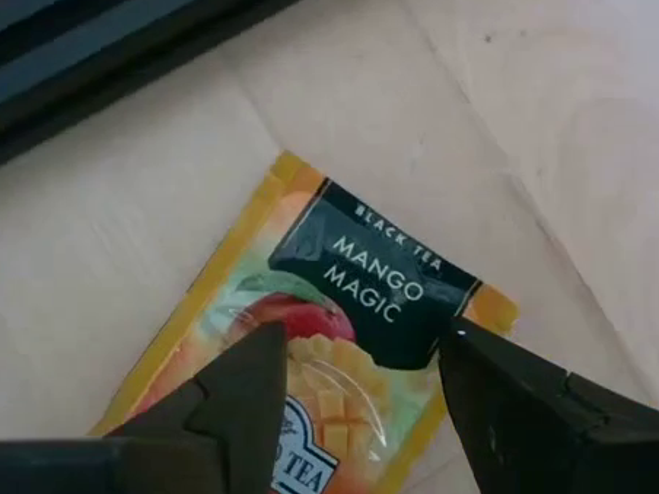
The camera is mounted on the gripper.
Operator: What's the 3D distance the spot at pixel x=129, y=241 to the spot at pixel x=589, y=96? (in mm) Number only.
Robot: 123
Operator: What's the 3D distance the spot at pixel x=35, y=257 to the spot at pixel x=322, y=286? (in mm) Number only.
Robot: 67
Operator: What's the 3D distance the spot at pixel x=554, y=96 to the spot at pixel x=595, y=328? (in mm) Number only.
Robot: 61
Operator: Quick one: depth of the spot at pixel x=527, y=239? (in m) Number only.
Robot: 0.121
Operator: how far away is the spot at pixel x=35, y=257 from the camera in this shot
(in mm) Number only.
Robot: 107
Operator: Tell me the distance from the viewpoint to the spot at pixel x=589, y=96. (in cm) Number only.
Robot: 12.6
